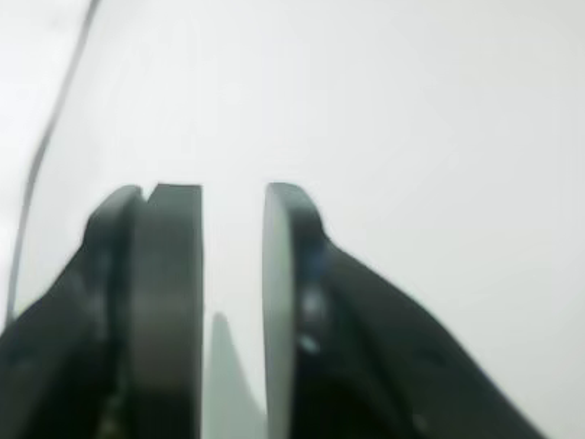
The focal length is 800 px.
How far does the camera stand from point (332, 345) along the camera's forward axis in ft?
0.293

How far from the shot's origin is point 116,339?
0.090 metres

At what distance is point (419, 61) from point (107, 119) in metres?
0.073

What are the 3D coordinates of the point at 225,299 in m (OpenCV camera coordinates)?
(-0.015, 0.018, 0.180)

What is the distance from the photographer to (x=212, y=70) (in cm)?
18.2

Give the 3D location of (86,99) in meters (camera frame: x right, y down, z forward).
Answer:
(-0.045, -0.026, 0.176)

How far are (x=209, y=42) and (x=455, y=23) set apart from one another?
0.059m

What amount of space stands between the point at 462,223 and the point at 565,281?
30 millimetres

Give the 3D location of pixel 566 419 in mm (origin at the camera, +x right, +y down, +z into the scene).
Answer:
(68, 50, 194)

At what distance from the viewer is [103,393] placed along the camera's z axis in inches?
3.47

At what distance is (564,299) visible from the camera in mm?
195

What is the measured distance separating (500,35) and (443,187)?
39mm

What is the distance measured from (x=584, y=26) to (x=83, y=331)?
16.0cm

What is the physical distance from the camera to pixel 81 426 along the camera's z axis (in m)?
0.082

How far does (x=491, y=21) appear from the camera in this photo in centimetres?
19.5

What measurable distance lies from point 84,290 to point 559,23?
15.0 centimetres

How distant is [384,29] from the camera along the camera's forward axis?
190 mm

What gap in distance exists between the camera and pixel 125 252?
0.094m
